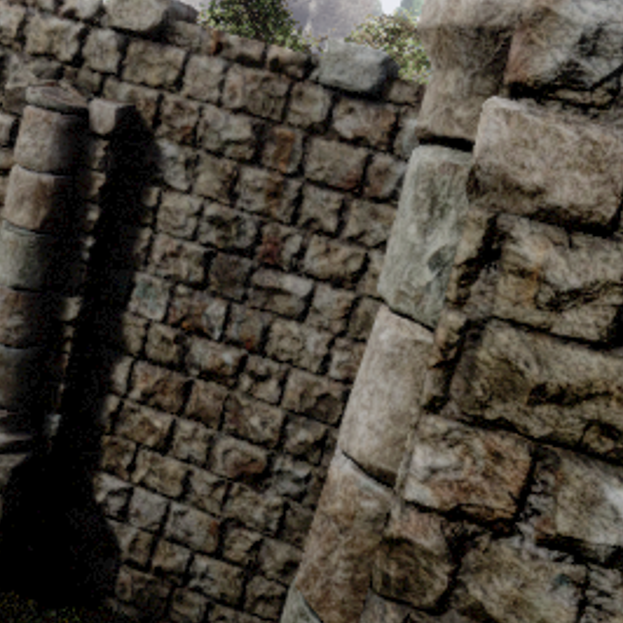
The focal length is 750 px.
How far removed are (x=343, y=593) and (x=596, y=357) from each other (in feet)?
4.45

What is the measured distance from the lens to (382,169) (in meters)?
7.23

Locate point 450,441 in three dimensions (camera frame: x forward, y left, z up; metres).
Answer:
(2.36, -0.44, -0.40)

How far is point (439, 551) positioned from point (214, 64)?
6.11 meters

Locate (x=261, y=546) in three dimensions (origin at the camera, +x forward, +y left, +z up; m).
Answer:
(8.40, 0.52, -2.51)

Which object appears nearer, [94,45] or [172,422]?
[94,45]

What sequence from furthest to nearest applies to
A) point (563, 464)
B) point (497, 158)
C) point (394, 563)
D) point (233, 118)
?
point (233, 118), point (394, 563), point (563, 464), point (497, 158)

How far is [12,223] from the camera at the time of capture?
7.67 metres

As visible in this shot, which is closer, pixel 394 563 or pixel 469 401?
pixel 469 401

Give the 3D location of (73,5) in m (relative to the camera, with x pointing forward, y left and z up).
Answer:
(7.65, 2.45, 3.18)

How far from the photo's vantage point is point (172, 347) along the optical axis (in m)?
8.22

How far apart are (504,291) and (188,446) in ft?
21.8

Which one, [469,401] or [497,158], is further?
[469,401]

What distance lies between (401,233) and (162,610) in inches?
293

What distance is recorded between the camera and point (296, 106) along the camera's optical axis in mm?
7305

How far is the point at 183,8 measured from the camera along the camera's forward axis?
766 centimetres

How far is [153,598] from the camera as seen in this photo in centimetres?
891

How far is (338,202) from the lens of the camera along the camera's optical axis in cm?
741

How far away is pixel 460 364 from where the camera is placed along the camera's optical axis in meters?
2.30

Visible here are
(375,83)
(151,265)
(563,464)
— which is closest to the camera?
(563,464)

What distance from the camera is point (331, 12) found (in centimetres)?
6260

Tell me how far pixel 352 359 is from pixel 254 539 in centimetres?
234

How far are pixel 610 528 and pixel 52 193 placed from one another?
6615 mm
